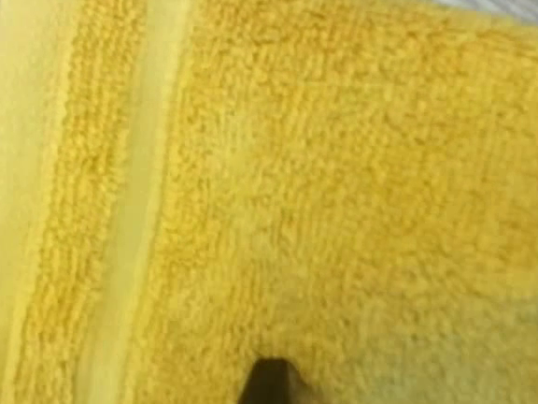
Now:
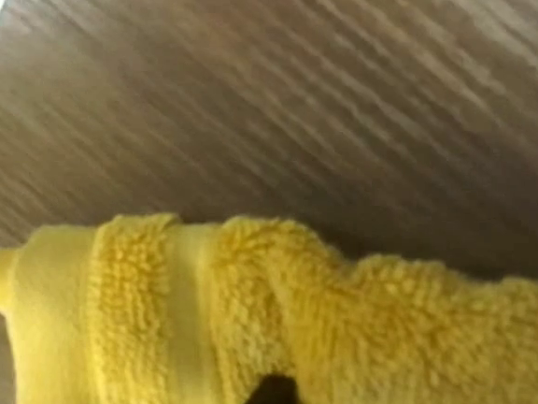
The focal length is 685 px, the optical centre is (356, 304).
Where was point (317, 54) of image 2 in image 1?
out of view
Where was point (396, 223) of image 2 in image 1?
out of view
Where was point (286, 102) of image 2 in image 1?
out of view
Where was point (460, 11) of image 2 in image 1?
out of view
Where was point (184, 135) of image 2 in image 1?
out of view
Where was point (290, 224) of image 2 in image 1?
out of view
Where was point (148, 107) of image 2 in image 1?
out of view
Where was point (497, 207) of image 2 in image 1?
out of view
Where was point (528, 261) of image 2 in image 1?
out of view
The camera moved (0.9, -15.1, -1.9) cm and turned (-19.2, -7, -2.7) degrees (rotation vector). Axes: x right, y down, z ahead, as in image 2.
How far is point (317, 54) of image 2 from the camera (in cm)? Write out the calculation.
Match in image 1: out of view, so can't triangulate
Depth by eye ≈ 13.5 cm
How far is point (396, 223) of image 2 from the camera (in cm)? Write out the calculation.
Match in image 1: out of view, so can't triangulate
Depth by eye ≈ 14.1 cm
